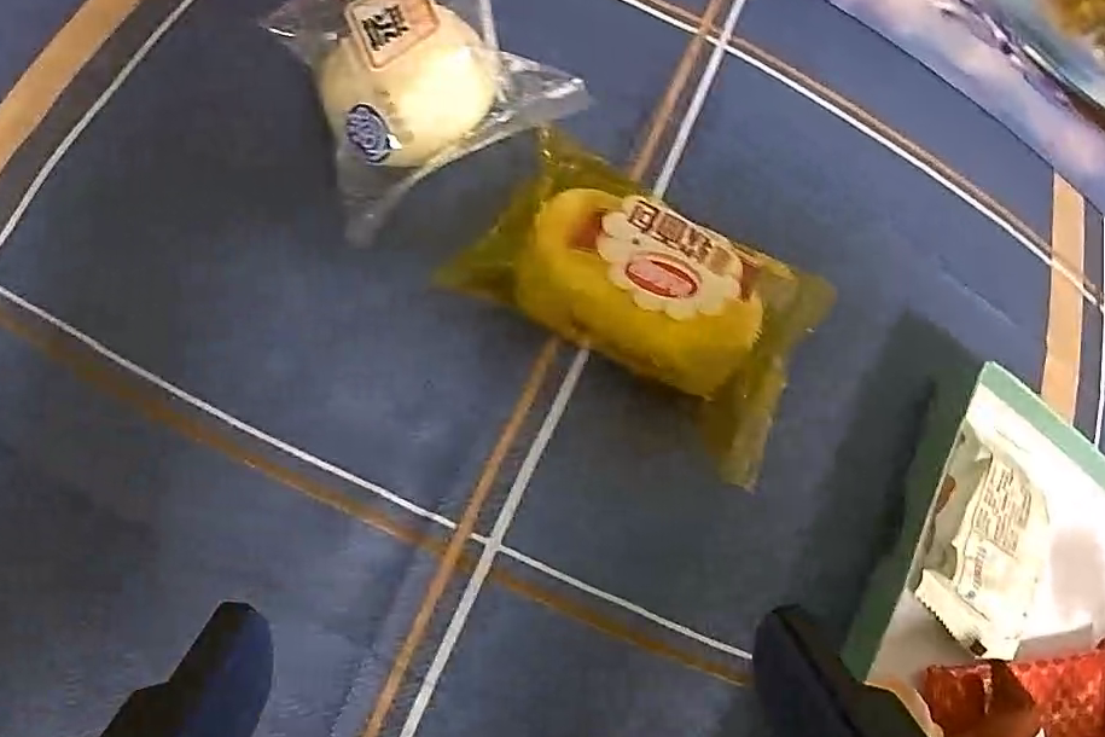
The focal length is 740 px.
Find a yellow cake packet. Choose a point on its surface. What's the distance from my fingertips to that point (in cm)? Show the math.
Where the fingertips would meet: pixel (507, 610), depth ~ 13.1 cm
Yellow cake packet: pixel (587, 250), depth ~ 20.0 cm
Forward = object depth - fingertip depth = 20.0 - 13.1 = 6.9 cm
Right of the fingertips ~ 2.2 cm
Down from the fingertips ~ -8.1 cm
Total distance = sqrt(forward**2 + right**2 + down**2) = sqrt(6.9**2 + 2.2**2 + (-8.1)**2) = 10.9 cm
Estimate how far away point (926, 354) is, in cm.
25.7
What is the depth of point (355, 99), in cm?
20.5
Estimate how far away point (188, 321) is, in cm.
21.7
